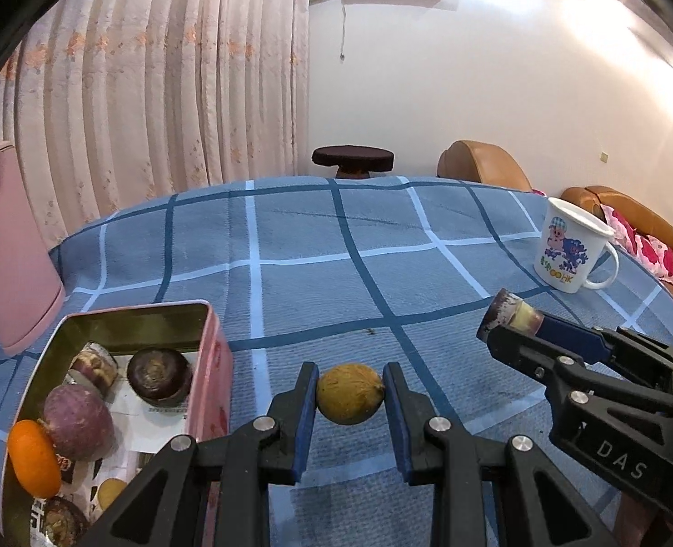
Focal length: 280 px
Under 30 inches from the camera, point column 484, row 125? no
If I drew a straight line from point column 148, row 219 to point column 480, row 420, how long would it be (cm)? 39
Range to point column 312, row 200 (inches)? 13
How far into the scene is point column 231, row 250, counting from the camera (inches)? 12
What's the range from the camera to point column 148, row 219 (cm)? 29
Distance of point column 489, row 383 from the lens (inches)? 6
